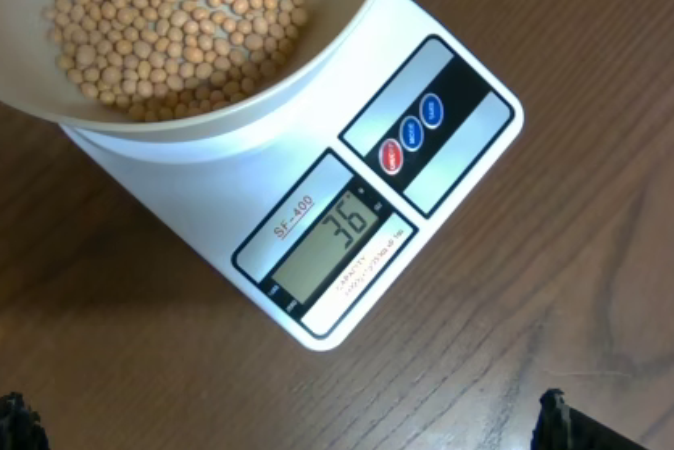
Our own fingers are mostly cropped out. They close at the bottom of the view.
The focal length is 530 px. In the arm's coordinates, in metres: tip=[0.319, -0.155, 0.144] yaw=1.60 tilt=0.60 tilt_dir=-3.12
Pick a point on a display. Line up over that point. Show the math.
Display: at (345, 225)
Where the gripper would land: (289, 366)
Error right in the image ≈ 0.025 m
Error up in the image ≈ 0.064 m
Image right, in the arm's axes = (cos(yaw), sin(yaw)) = (cos(1.60), sin(1.60)) = (-0.029, 1.000)
Image up, in the arm's axes = (-sin(yaw), cos(yaw)) = (-1.000, -0.029)
Move = error right * image right + error up * image up = 0.025 * (-0.029, 1.000) + 0.064 * (-1.000, -0.029) = (-0.065, 0.023) m
Target = tip + move = (0.319, -0.155) + (-0.065, 0.023) = (0.254, -0.132) m
Length of the move = sqrt((-0.065)^2 + 0.023^2) = 0.069 m
Lined up before moving (within 0.02 m)? 0.069 >= 0.02, so no
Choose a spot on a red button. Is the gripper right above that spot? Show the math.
Red button: at (389, 149)
Where the gripper would land: (289, 366)
Error right in the image ≈ 0.046 m
Error up in the image ≈ 0.099 m
Image right, in the arm's axes = (cos(yaw), sin(yaw)) = (cos(1.60), sin(1.60)) = (-0.029, 1.000)
Image up, in the arm's axes = (-sin(yaw), cos(yaw)) = (-1.000, -0.029)
Move = error right * image right + error up * image up = 0.046 * (-0.029, 1.000) + 0.099 * (-1.000, -0.029) = (-0.100, 0.043) m
Target = tip + move = (0.319, -0.155) + (-0.100, 0.043) = (0.219, -0.112) m
Length of the move = sqrt((-0.100)^2 + 0.043^2) = 0.109 m
Lined up (within 0.02 m)? 0.109 >= 0.02, so no
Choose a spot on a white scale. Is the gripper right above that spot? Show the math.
White scale: at (310, 215)
Where the gripper would land: (289, 366)
Error right in the image ≈ 0.009 m
Error up in the image ≈ 0.068 m
Image right, in the arm's axes = (cos(yaw), sin(yaw)) = (cos(1.60), sin(1.60)) = (-0.029, 1.000)
Image up, in the arm's axes = (-sin(yaw), cos(yaw)) = (-1.000, -0.029)
Move = error right * image right + error up * image up = 0.009 * (-0.029, 1.000) + 0.068 * (-1.000, -0.029) = (-0.068, 0.007) m
Target = tip + move = (0.319, -0.155) + (-0.068, 0.007) = (0.251, -0.148) m
Length of the move = sqrt((-0.068)^2 + 0.007^2) = 0.068 m
Lined up (within 0.02 m)? 0.068 >= 0.02, so no
